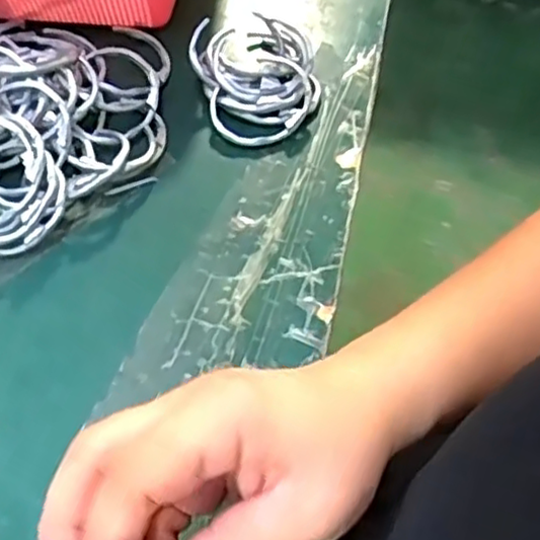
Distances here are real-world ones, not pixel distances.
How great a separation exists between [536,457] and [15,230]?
278mm

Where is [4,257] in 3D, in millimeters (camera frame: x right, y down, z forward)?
(-149, -7, 382)

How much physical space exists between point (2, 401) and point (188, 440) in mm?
155

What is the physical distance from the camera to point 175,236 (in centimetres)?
39.4

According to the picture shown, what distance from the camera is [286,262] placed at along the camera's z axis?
0.39 meters

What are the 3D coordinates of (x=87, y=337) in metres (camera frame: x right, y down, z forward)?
(-0.093, 0.034, 0.352)

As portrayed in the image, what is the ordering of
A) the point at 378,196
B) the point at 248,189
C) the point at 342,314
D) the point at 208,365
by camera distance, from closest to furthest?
the point at 208,365 < the point at 248,189 < the point at 342,314 < the point at 378,196

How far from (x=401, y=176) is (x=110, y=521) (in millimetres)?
1220

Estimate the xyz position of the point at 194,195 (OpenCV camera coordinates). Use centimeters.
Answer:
(-4.6, -4.5, 41.1)

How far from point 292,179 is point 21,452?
21.2cm

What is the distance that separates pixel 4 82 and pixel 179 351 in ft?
0.64

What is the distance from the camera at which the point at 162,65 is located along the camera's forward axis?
460 millimetres

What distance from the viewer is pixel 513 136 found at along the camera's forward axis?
1503mm

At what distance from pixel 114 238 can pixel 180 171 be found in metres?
0.06

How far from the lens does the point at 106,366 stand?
34.7 cm

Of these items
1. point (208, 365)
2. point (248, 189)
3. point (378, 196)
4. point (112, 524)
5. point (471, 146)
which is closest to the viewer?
point (112, 524)

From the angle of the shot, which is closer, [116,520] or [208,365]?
[116,520]

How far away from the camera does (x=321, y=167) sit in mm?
424

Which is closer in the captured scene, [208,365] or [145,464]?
[145,464]

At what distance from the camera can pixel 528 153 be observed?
1.51 meters

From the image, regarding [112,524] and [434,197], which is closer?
[112,524]

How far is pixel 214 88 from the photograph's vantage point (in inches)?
17.25

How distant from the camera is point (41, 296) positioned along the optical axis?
14.40 inches
